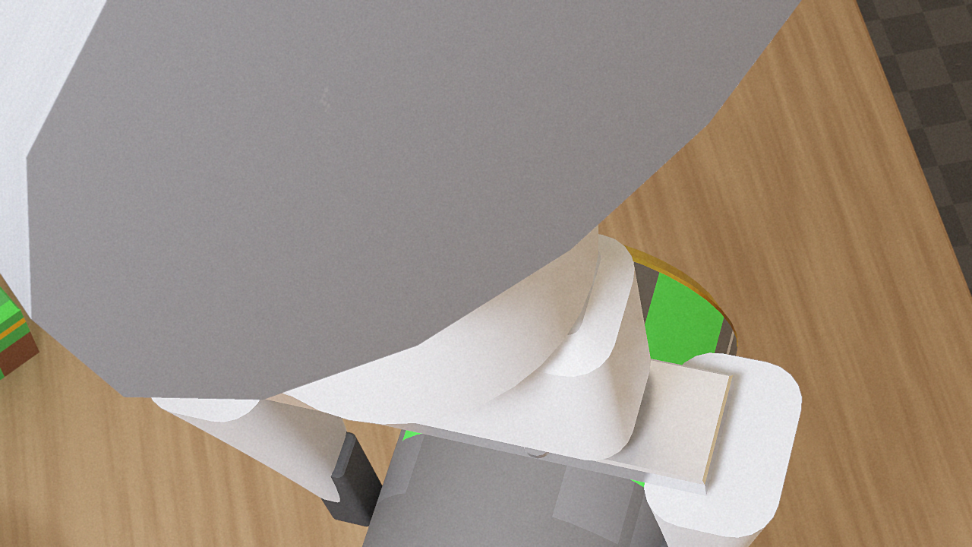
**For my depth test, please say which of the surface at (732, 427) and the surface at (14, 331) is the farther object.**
surface at (14, 331)

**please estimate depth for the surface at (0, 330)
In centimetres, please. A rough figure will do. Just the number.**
73

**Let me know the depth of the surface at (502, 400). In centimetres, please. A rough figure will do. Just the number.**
29

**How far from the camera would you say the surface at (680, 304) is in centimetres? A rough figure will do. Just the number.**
39

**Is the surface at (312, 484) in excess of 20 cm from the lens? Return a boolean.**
True

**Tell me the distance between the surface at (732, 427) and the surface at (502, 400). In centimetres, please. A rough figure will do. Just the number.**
5

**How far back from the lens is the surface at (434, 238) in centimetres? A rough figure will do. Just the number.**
19

